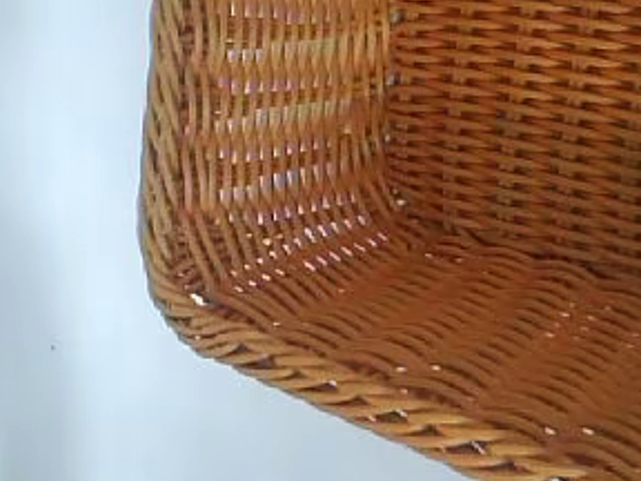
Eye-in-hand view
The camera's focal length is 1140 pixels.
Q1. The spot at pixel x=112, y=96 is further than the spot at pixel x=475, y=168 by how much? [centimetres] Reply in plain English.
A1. Along the optical axis, the spot at pixel x=112, y=96 lies beyond the spot at pixel x=475, y=168 by 14.8 cm.

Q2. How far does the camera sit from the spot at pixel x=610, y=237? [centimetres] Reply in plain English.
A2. From where the picture was taken, the spot at pixel x=610, y=237 is about 32.8 cm away.

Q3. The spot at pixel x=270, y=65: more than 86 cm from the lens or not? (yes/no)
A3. No.

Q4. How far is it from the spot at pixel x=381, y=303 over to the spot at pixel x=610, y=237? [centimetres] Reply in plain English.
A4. A straight line from the spot at pixel x=381, y=303 to the spot at pixel x=610, y=237 would be 7.1 cm long.

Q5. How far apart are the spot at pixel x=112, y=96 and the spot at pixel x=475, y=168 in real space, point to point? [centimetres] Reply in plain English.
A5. The distance of the spot at pixel x=112, y=96 from the spot at pixel x=475, y=168 is about 21.1 cm.

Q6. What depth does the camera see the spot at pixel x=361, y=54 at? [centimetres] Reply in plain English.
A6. The spot at pixel x=361, y=54 appears at a camera distance of 37.6 cm.

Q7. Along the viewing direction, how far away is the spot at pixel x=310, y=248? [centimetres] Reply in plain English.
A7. The spot at pixel x=310, y=248 appears at a camera distance of 37.4 cm.

